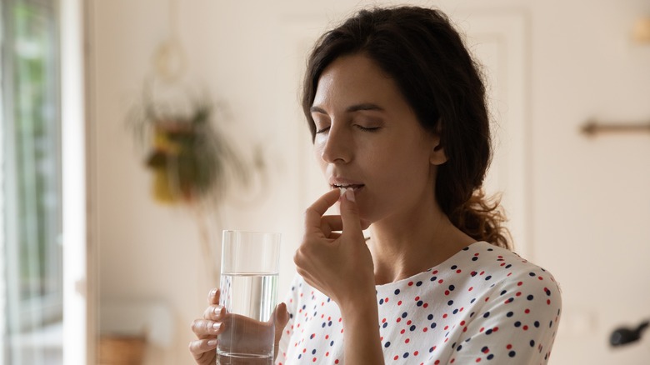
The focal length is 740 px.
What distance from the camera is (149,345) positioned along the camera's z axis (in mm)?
4133

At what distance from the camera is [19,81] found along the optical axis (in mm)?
2846

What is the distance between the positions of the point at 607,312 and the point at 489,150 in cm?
285

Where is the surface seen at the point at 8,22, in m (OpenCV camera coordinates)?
(-1.18, -0.60, 2.78)

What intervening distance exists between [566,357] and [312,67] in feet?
9.98

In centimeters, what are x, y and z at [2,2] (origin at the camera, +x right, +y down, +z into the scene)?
(-119, -66, 273)

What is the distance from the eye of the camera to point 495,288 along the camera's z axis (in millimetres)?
1107

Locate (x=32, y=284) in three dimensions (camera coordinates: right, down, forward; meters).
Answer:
(-1.16, 0.40, 2.94)

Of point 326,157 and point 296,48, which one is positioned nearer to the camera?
point 326,157

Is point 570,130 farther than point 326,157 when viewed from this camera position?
Yes

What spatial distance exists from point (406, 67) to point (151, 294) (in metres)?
3.31

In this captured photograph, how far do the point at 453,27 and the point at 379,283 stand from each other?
1.56ft

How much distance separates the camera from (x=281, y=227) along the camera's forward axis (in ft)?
13.3

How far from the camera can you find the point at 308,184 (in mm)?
4051

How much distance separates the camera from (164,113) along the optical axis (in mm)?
4137

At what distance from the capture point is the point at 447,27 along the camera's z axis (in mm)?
1238

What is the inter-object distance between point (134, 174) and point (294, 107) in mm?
1004

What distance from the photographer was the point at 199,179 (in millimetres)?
4016

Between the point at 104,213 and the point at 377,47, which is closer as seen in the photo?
the point at 377,47

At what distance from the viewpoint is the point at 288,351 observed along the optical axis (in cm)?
141

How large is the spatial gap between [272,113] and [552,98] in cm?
150
